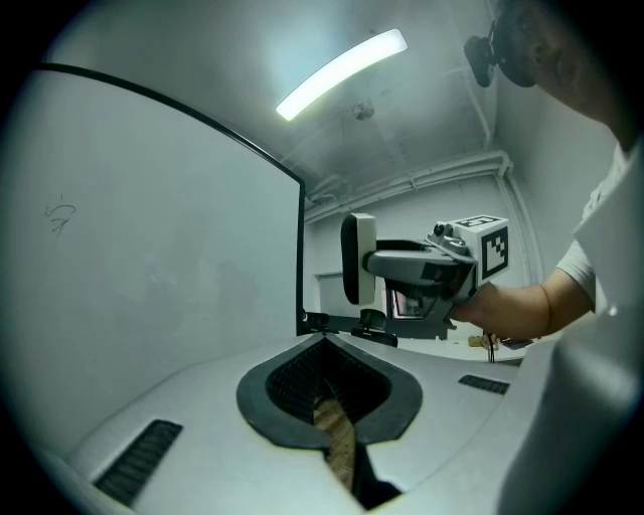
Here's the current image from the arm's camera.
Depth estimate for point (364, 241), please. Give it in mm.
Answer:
~152 millimeters
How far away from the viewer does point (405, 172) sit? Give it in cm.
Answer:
~178.2 centimeters
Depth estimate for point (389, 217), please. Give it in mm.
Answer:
~2165 millimeters
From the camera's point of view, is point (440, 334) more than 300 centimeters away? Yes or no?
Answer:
No
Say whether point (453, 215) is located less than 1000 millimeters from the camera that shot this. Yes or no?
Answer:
No
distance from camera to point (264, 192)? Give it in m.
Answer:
~0.318 meters
